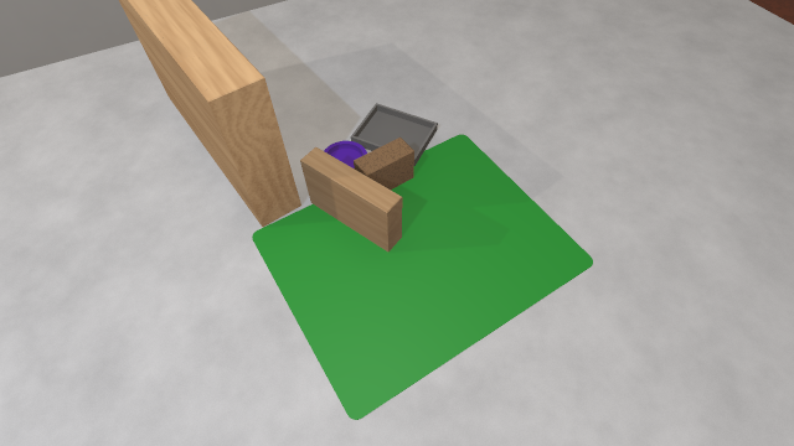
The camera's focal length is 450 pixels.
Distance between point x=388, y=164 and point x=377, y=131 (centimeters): 9.6
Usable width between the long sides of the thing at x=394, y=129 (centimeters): 5.8
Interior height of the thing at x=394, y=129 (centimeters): 0.9
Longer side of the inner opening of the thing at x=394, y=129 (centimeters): 7.5
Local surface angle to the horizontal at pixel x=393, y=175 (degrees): 90
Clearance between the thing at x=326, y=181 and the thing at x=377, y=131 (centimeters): 7.2
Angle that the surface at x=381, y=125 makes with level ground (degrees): 0
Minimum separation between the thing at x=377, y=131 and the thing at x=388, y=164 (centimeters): 0.4
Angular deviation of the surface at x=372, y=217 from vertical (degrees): 0
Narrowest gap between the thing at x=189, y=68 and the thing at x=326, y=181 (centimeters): 1.0
